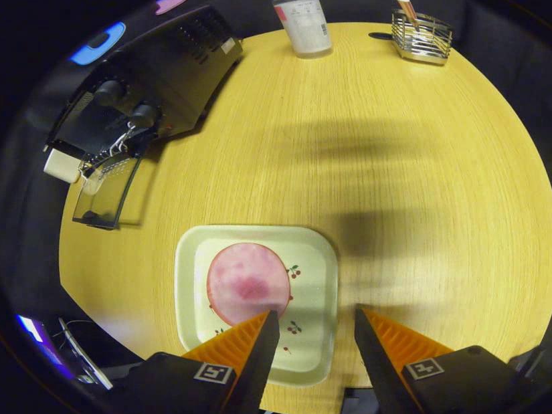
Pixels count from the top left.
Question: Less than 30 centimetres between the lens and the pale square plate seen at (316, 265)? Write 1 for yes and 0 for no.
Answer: 1

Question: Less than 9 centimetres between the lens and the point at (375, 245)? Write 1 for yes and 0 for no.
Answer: 0

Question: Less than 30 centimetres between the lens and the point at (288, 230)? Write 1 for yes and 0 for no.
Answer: 1

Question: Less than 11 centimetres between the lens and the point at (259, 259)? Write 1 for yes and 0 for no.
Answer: 0

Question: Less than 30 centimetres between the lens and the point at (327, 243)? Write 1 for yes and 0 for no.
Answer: 1

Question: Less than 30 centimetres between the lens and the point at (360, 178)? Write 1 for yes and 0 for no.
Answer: 1

